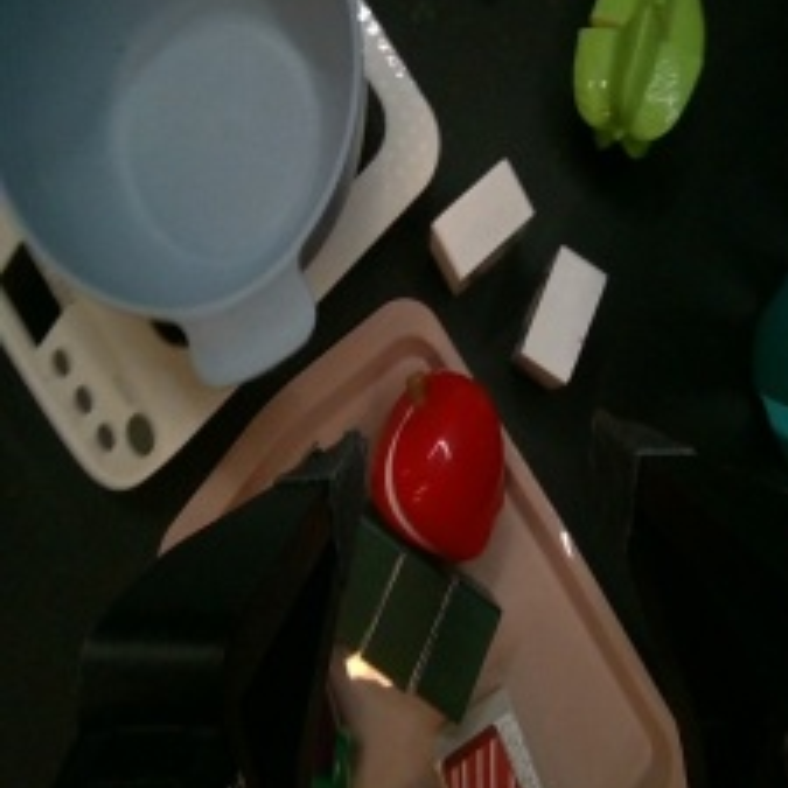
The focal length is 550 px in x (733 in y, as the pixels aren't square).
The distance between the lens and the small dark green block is 20.6 centimetres.
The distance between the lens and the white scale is 22.9 centimetres.
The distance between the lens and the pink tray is 23.9 centimetres.
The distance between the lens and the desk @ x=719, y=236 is 24.7 centimetres.
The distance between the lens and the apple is 19.9 centimetres.
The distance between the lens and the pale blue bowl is 21.2 centimetres.
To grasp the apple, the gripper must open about 4.8 centimetres.
